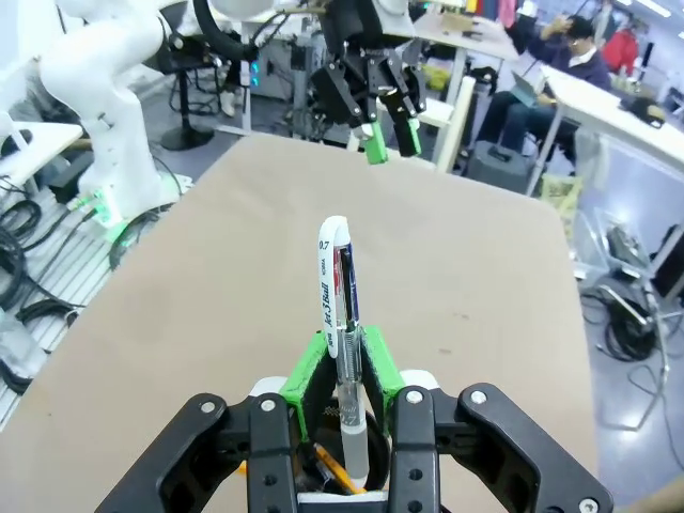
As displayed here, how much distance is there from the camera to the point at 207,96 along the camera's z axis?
8.918 feet

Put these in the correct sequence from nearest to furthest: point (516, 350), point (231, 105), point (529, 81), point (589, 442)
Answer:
point (589, 442), point (516, 350), point (529, 81), point (231, 105)

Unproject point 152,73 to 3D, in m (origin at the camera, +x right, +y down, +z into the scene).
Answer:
(-1.624, -1.637, 2.758)

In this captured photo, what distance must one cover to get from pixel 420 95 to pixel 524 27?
3.686 meters

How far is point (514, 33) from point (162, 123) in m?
3.225

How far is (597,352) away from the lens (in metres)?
1.526

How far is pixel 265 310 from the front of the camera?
414 mm

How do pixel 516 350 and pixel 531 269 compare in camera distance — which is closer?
pixel 516 350

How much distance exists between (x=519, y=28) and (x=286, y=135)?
2.526 metres

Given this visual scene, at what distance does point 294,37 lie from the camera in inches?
85.48

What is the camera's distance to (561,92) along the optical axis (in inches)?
54.96

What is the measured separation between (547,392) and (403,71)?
381 millimetres

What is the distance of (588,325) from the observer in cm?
162.1

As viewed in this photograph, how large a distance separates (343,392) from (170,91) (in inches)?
140.54

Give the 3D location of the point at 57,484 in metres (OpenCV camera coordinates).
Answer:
(-0.257, 0.197, 0.239)

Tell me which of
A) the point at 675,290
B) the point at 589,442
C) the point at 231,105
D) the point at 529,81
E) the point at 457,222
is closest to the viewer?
the point at 589,442

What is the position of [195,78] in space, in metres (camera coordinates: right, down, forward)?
(-1.200, -1.515, 2.750)

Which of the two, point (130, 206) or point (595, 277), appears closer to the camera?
point (130, 206)

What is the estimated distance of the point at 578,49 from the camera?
2.054 m

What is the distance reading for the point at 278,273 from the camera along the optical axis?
455mm

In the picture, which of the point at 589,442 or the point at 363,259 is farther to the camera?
the point at 363,259

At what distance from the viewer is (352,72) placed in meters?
0.336

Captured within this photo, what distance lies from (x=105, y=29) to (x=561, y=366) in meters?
0.794
